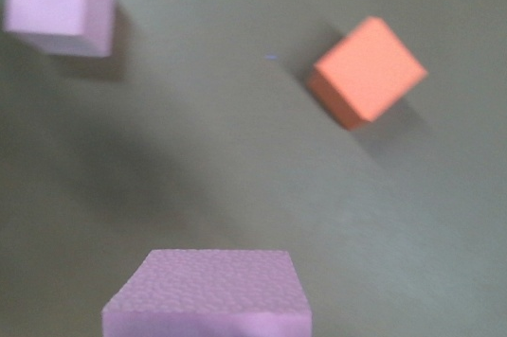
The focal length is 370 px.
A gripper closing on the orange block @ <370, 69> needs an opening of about 8.4 centimeters.
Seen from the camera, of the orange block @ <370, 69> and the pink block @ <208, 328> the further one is the orange block.
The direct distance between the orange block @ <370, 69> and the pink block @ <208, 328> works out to 25.6 centimeters.
